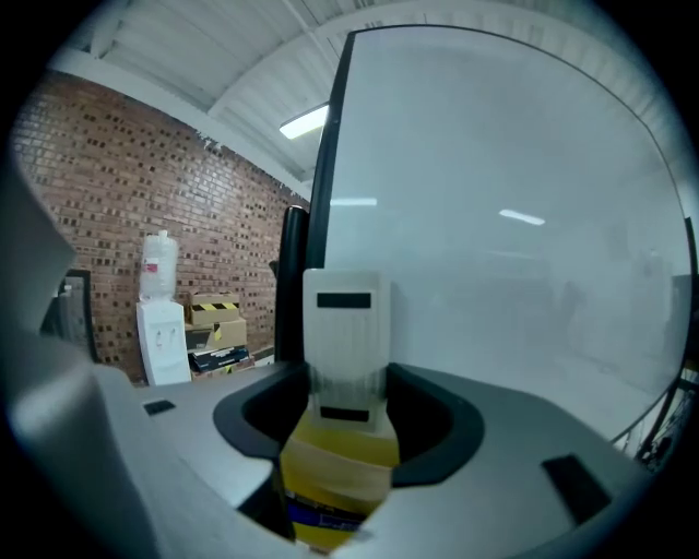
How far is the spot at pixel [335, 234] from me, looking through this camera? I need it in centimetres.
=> About 12.8 centimetres
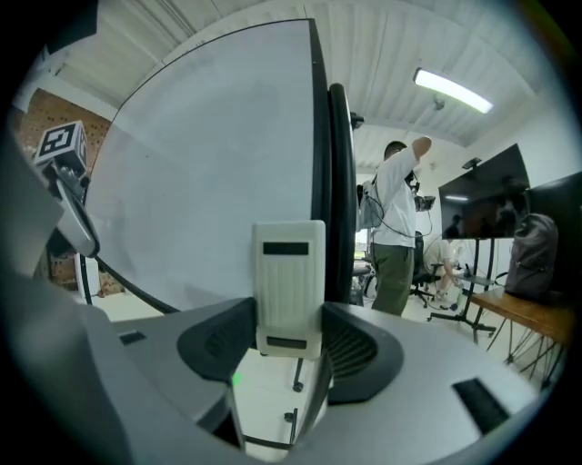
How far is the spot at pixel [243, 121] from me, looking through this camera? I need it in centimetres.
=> About 14.3 centimetres
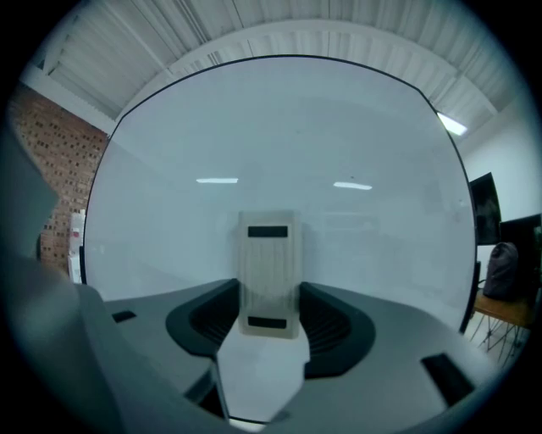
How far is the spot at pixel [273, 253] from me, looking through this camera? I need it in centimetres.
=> About 9.3 centimetres
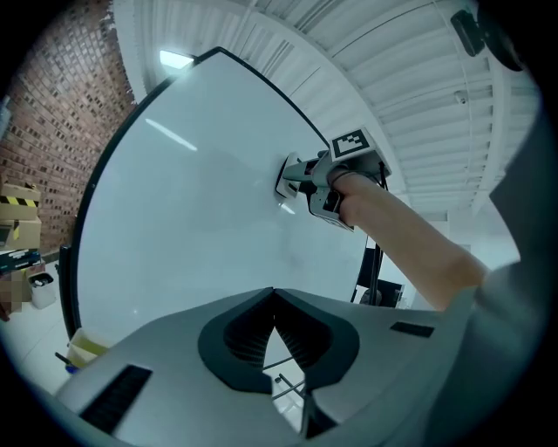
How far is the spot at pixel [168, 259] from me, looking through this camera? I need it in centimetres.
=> About 19.2 centimetres
